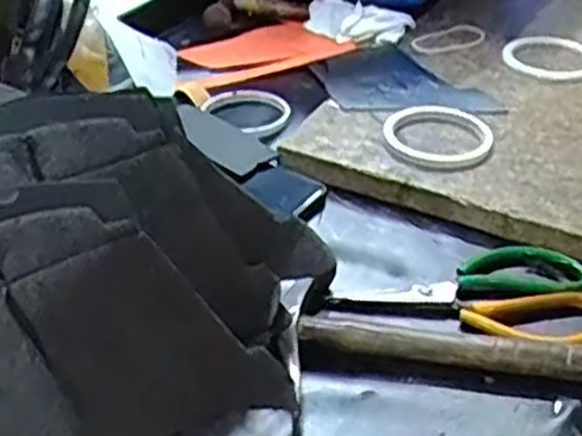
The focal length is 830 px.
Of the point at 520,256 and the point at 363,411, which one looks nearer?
the point at 363,411

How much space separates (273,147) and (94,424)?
351 mm

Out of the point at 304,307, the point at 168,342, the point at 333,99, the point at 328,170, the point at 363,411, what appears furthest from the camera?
the point at 333,99

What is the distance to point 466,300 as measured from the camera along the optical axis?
57.0cm

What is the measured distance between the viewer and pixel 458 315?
563 mm

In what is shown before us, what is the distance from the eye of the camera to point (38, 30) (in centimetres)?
71.4

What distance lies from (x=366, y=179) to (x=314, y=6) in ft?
1.183

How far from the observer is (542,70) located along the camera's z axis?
810 millimetres

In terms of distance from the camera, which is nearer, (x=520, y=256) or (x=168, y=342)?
(x=168, y=342)

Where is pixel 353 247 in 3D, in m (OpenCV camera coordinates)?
(0.047, 0.022, 0.630)

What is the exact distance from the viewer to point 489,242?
25.04 inches

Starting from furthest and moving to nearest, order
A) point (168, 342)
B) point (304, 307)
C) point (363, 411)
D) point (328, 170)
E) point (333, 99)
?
point (333, 99), point (328, 170), point (304, 307), point (363, 411), point (168, 342)

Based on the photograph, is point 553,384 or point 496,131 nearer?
point 553,384

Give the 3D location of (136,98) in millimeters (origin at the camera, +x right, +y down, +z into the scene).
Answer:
(-86, -67, 466)

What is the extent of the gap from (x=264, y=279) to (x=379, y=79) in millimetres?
353

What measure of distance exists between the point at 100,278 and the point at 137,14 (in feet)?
1.744

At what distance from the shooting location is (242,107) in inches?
31.20

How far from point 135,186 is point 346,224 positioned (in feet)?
0.755

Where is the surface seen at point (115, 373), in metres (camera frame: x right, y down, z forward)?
(-0.091, 0.081, 0.432)

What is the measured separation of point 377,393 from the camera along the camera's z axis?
1.685ft

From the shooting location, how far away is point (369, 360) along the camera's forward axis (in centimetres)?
52.3

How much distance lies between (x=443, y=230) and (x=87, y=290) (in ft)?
1.040

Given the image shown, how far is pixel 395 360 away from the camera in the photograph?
0.521 metres
